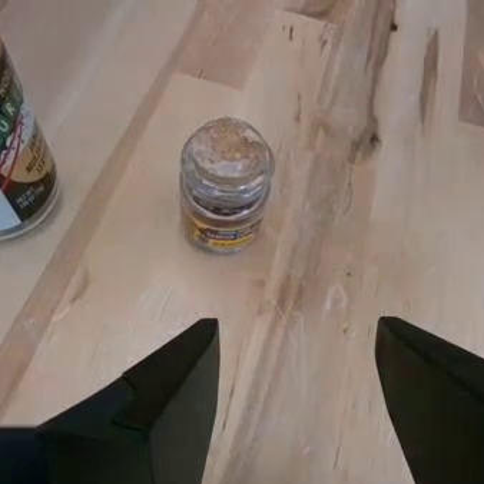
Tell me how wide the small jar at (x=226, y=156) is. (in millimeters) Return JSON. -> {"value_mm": 38}
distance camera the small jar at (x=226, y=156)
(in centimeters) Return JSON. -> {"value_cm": 18.7}
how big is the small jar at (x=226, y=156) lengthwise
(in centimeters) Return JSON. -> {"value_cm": 6.4}
